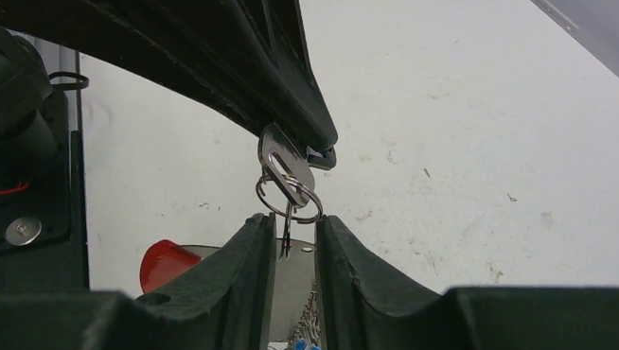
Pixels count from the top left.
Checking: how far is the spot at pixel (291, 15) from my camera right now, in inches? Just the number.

5.4

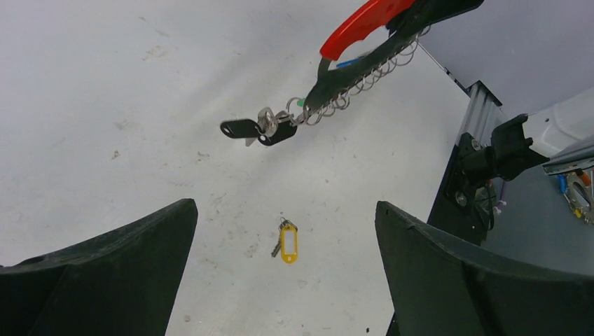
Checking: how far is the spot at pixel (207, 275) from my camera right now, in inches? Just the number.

13.5

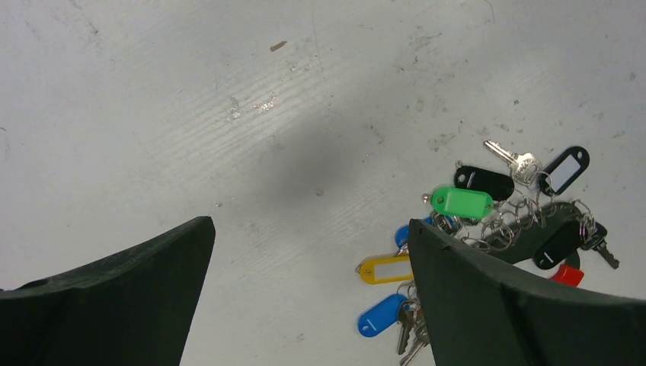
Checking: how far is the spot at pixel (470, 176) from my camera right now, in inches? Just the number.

10.1

